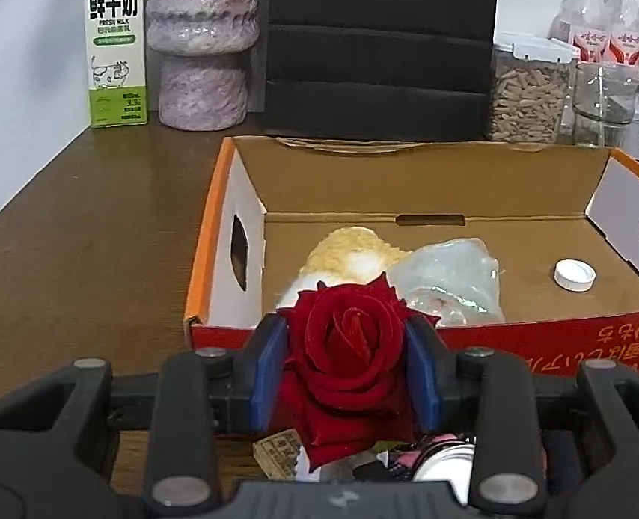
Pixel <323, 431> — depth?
Roughly 13.2 centimeters.

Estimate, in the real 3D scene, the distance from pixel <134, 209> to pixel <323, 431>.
That's roughly 37.2 centimeters.

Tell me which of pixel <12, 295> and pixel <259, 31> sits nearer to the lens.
The nearer one is pixel <12, 295>.

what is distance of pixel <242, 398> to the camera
Somewhere near 10.0 centimeters.

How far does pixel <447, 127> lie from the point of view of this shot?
Pixel <447, 127> sits about 61.8 centimeters away.

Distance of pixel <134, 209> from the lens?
About 45.8 centimeters.

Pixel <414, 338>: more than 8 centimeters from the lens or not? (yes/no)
Yes

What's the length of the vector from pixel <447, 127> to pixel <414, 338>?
About 53.9 centimeters.

